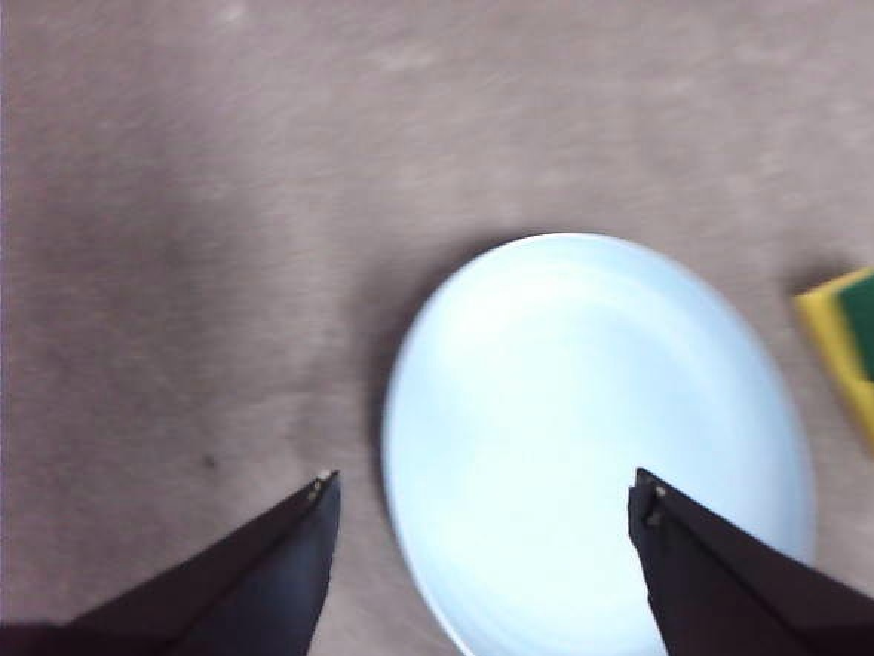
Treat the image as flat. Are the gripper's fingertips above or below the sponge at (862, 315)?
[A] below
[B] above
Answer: A
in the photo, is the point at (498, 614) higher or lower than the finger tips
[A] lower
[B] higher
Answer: A
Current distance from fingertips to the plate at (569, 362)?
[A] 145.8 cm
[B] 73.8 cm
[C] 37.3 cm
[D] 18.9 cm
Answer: D
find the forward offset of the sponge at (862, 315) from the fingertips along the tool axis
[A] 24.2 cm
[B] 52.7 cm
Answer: A
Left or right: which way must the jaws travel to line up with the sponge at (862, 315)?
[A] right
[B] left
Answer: A
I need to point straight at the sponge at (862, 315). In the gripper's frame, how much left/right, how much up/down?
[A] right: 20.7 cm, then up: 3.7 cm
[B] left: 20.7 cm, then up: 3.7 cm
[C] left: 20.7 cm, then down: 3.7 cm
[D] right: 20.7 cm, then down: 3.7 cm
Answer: D
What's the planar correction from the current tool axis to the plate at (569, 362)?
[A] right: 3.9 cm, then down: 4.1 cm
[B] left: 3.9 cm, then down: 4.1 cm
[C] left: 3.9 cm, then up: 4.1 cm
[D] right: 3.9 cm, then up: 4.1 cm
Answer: A
